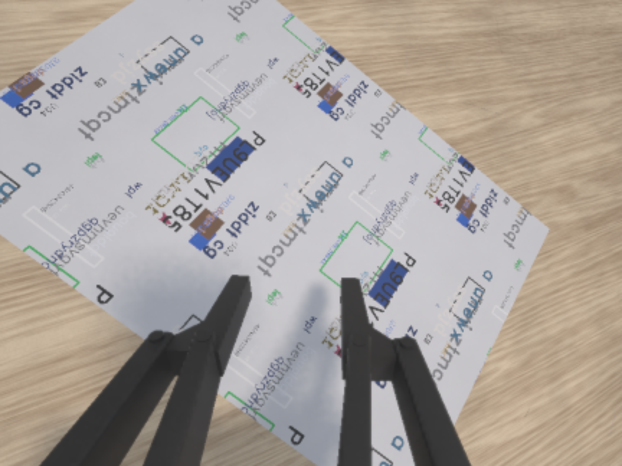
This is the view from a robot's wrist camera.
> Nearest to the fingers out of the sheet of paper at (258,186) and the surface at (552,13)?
The sheet of paper
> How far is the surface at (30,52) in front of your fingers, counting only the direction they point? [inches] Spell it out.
Three inches
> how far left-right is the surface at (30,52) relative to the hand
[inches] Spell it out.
Left: six inches
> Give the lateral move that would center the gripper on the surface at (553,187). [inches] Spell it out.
Right: seven inches
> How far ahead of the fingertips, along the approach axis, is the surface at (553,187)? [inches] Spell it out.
Five inches
